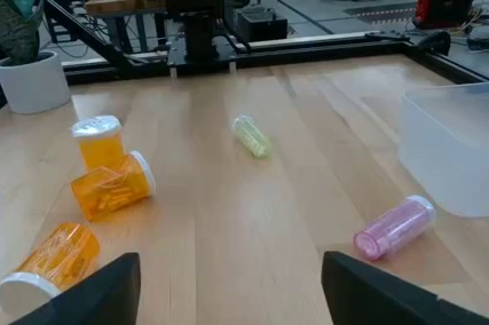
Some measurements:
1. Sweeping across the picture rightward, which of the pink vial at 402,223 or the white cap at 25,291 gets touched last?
the pink vial
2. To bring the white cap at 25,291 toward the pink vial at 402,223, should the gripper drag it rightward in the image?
yes
